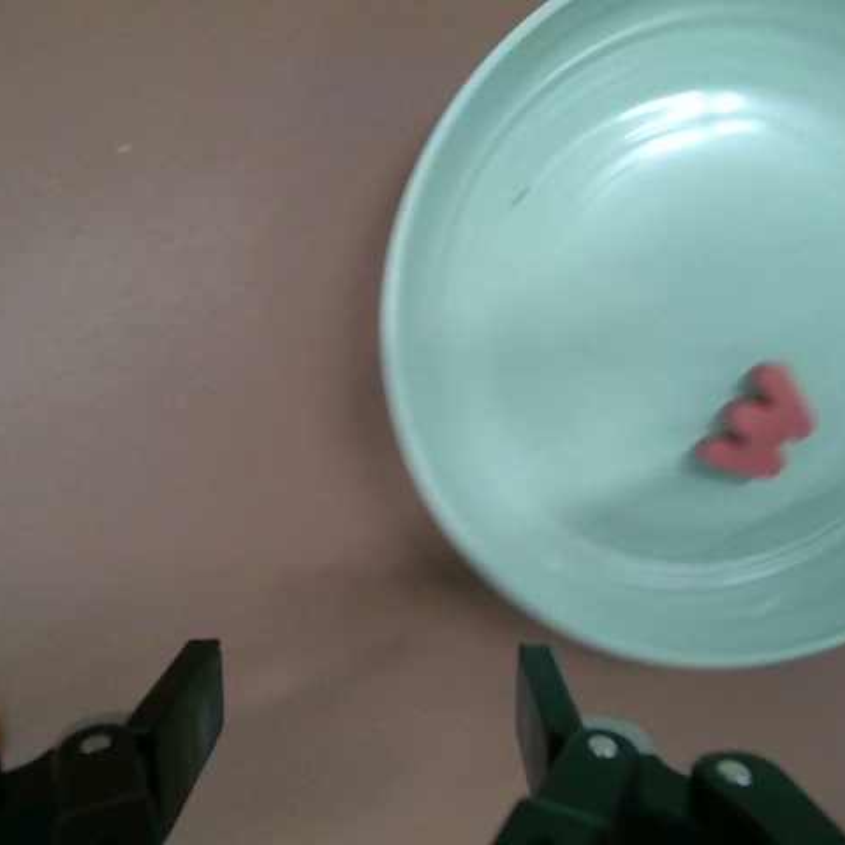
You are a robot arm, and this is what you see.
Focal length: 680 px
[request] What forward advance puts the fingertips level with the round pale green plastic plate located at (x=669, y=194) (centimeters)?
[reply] 4.9 cm
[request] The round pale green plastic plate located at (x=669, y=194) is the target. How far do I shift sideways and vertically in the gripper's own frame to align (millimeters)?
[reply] Right: 85 mm, up: 123 mm
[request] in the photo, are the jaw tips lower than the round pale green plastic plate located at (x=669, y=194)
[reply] Yes
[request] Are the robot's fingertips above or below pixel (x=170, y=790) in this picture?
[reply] Above
